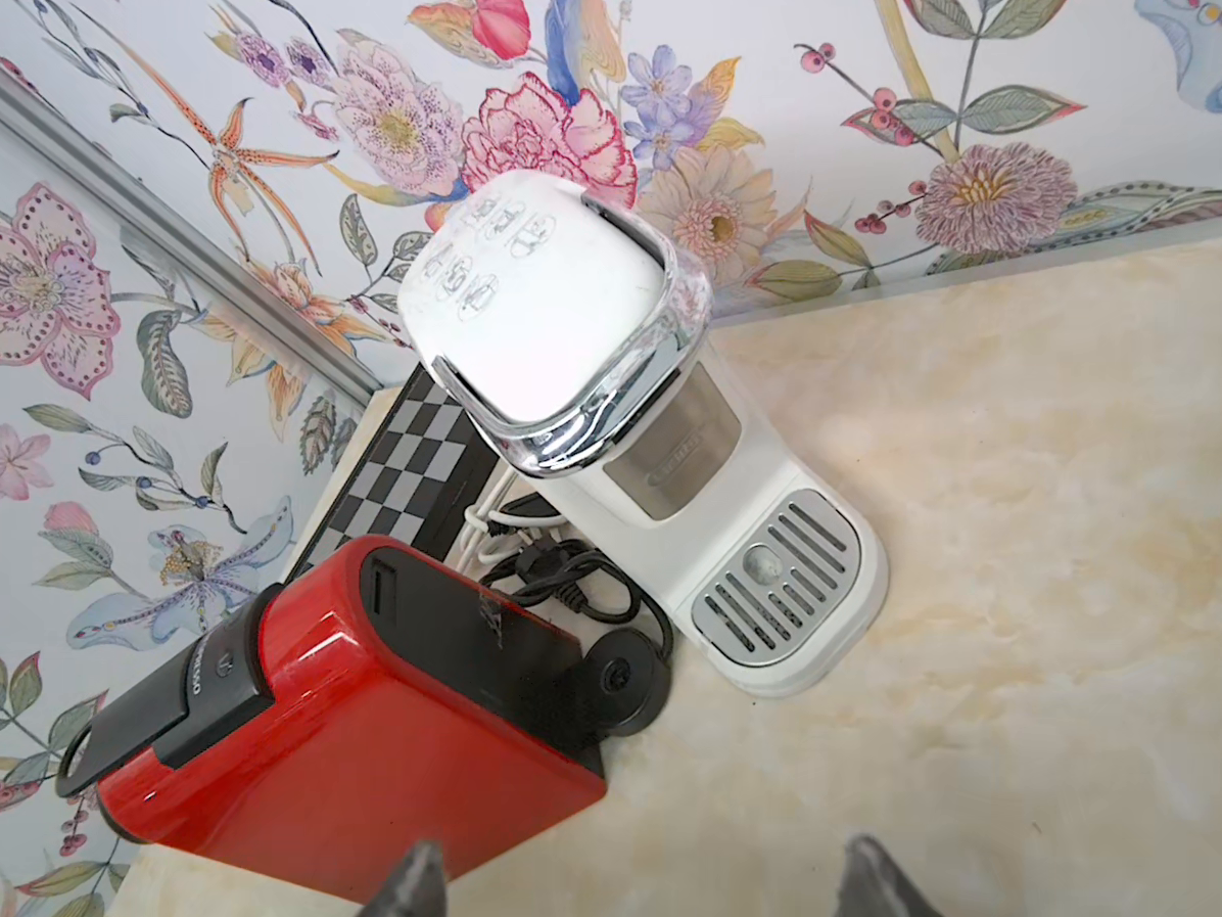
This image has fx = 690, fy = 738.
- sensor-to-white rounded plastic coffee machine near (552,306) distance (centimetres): 24.4
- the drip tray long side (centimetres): 10.2
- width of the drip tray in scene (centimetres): 6.8
